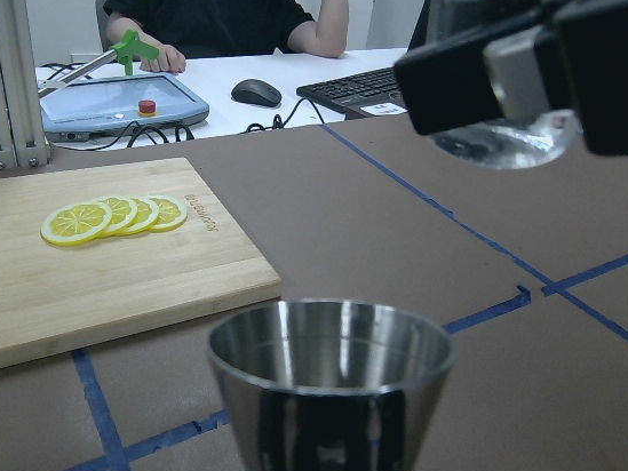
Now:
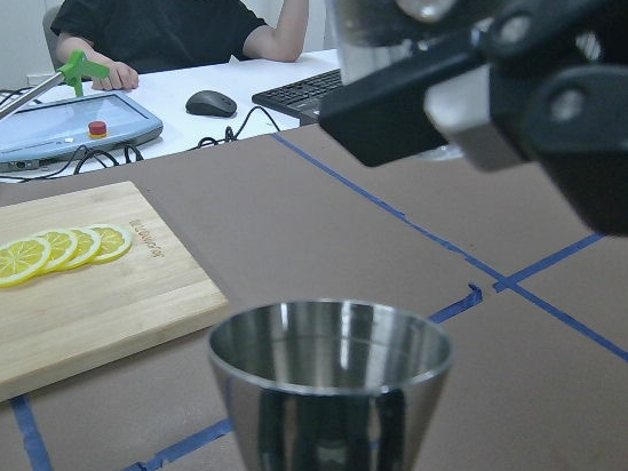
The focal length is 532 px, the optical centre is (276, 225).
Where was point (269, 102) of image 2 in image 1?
[314, 95]
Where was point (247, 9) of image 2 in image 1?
[295, 3]
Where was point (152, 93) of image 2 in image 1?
[198, 78]
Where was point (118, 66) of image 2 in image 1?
[167, 49]
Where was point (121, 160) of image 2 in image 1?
[172, 139]
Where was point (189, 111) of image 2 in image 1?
[234, 98]
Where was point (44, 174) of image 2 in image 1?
[93, 146]
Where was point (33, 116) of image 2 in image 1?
[84, 90]
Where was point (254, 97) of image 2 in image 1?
[299, 90]
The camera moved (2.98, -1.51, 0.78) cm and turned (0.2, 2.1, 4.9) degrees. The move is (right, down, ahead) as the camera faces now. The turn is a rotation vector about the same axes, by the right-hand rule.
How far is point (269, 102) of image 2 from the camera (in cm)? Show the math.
In image 1: (314, 95)
Lens distortion: small
With the camera's turn undone = (314, 95) rotated by (-0.2, -2.1, -4.9) degrees = (283, 95)
Disparity in x = 283 - 269 = 14 px
Pixels from centre = 283 - 276 = 7 px
Depth = (focal length * move right - pixels from centre * move ahead) / disparity = (532 * 2.98 - 7 * 0.78) / 14 = (1585.36 - 5.46) / 14 = 1579.9 / 14 = 112.9 cm
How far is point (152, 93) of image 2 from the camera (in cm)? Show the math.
In image 1: (198, 78)
Lens distortion: small
With the camera's turn undone = (198, 78) rotated by (-0.2, -2.1, -4.9) degrees = (166, 87)
Disparity in x = 166 - 152 = 14 px
Pixels from centre = 166 - 276 = -110 px
Depth = (focal length * move right - pixels from centre * move ahead) / disparity = (532 * 2.98 - (-110) * 0.78) / 14 = (1585.36 - (-85.8)) / 14 = 1671.16 / 14 = 119.4 cm
